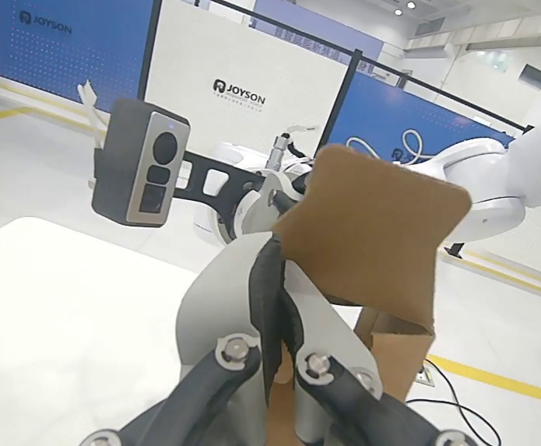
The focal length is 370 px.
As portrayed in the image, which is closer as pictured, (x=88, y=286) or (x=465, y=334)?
(x=88, y=286)

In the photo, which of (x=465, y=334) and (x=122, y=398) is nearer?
(x=122, y=398)

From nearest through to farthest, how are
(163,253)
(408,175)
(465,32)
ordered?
(408,175), (163,253), (465,32)

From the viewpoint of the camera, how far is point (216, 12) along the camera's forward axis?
2879mm

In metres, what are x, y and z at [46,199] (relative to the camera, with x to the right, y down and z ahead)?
(-1.119, -0.117, 1.889)

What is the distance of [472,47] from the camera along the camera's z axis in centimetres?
579.3

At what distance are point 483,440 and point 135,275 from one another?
151.0cm

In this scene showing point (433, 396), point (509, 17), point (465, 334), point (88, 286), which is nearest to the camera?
point (88, 286)

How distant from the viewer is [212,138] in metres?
3.101

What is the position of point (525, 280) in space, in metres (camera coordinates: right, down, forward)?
(2.346, 0.518, 3.265)

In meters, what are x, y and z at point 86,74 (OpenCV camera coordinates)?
(-1.412, -1.135, 2.982)

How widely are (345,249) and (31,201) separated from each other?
2068 millimetres

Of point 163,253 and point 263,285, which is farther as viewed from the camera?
point 163,253

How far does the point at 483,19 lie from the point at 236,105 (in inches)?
194.44

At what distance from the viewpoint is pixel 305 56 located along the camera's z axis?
274.5 centimetres

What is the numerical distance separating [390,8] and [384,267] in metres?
7.246

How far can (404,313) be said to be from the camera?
0.123 metres

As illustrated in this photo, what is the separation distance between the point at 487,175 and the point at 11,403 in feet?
1.861

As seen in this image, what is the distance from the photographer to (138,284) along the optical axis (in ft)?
1.919

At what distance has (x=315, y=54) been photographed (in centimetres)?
273.1

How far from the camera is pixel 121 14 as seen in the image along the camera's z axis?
2.773 m

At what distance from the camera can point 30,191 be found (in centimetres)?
190.2

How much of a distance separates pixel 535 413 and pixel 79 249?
204.1 centimetres
